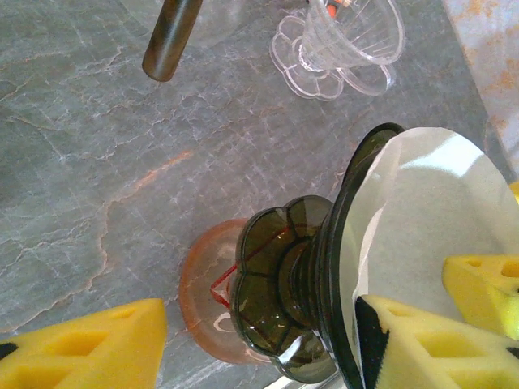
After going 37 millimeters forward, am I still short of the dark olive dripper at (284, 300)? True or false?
True.
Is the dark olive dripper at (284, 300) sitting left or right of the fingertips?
Going by the photo, right.
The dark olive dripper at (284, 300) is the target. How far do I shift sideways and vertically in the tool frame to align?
Move the gripper 13 millimeters to the right and 46 millimeters down.
